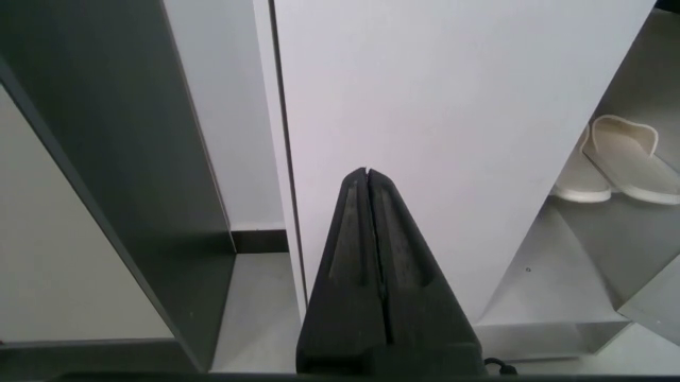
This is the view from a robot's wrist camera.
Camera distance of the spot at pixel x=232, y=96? 55.1 centimetres
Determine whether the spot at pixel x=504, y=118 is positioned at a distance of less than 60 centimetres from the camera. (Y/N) Y
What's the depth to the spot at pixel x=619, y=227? 52.9 centimetres
